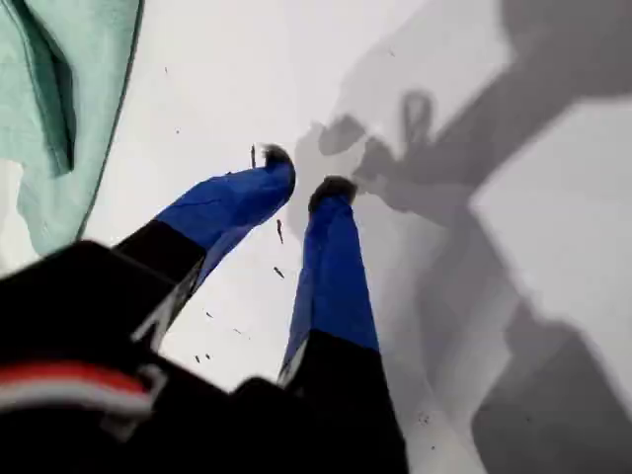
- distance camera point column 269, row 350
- 237 mm
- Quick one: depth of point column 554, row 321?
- 146 mm
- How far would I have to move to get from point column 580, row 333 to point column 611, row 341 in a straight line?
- 8 mm
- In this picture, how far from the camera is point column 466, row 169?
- 151 mm
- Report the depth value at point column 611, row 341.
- 138 mm
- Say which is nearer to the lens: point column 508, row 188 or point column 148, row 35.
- point column 508, row 188
